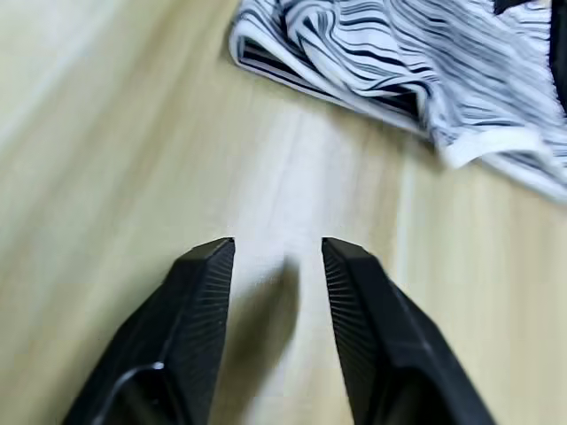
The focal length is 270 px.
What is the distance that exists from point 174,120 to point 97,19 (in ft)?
0.23

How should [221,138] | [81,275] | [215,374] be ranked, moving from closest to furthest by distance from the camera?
[215,374] → [81,275] → [221,138]

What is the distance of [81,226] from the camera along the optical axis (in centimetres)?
10.4

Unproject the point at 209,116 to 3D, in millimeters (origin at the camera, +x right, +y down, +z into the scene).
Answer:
(-38, -56, 137)

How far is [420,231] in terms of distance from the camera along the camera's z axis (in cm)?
15.2

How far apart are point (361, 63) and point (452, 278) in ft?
0.44

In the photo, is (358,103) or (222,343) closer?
(222,343)

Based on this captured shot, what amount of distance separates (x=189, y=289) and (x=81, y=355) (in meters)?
0.06

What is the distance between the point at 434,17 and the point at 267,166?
0.20 meters

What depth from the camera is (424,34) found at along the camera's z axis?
0.20m

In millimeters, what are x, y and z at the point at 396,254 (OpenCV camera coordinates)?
(60, 15, 142)

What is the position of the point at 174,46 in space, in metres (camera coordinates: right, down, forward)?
(-0.058, -0.096, 0.144)

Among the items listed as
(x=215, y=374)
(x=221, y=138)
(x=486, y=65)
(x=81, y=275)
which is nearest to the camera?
(x=215, y=374)

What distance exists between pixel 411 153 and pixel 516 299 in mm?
106

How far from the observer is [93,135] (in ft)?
0.38

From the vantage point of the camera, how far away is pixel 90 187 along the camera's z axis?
0.361 feet

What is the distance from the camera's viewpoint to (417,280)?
14.1 cm

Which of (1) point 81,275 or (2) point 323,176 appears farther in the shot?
(2) point 323,176

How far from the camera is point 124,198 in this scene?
0.370ft

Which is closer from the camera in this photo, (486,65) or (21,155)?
(21,155)

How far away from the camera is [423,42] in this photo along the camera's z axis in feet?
0.64

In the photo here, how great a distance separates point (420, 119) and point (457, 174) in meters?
0.04

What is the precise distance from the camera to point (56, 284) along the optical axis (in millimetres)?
96
